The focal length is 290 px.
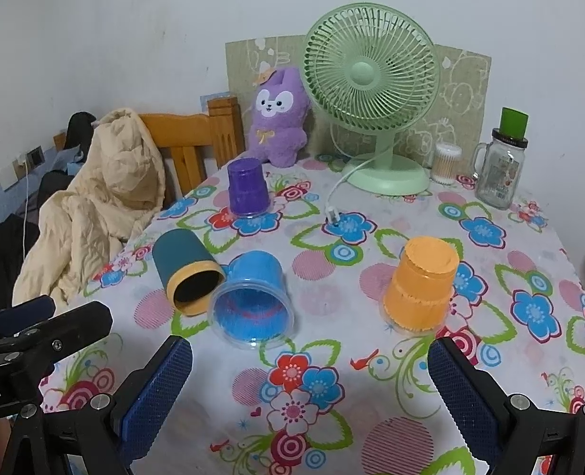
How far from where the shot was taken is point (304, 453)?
0.583 ft

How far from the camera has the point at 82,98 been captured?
79.6 centimetres

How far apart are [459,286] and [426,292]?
11.1 centimetres

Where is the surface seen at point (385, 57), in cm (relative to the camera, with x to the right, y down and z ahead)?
(12.4, -25.4, 33.9)

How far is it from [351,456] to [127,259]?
38.5cm

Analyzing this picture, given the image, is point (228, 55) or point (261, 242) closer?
point (261, 242)

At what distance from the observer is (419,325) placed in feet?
0.818

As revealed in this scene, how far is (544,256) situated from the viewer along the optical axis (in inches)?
13.03

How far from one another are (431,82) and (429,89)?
1.3cm

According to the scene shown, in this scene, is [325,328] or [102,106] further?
[102,106]

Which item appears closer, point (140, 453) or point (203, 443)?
point (140, 453)

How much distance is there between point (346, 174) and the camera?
0.527m

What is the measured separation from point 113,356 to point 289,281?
220mm

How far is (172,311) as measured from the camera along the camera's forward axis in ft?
1.004

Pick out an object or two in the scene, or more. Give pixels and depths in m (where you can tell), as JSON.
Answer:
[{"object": "blue cup", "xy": [254, 299], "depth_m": 0.292}, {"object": "green desk fan", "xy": [370, 88], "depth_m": 0.367}, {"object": "purple plush toy", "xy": [277, 119], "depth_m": 0.566}, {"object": "orange cup", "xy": [421, 289], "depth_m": 0.233}, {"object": "table", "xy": [550, 402]}, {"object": "teal cup", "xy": [185, 271], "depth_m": 0.274}]

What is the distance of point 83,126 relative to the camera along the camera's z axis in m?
0.741

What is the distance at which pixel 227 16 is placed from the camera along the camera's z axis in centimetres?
54.3

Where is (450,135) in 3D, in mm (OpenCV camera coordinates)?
(335, -225, 538)
